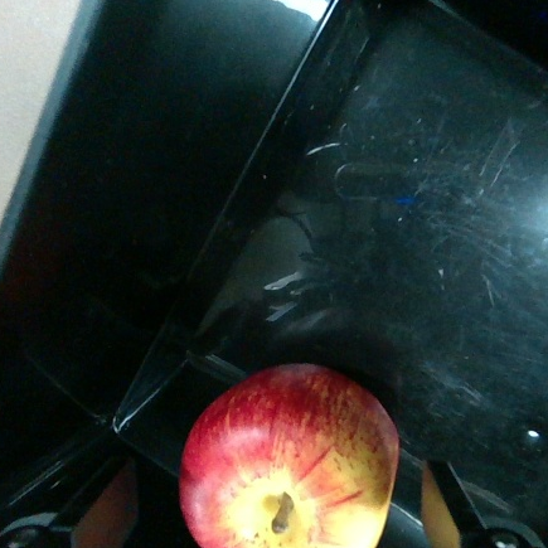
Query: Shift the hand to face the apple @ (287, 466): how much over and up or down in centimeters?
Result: right by 0.4 centimeters / up by 1.8 centimeters
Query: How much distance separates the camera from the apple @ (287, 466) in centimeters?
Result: 14.0 centimeters
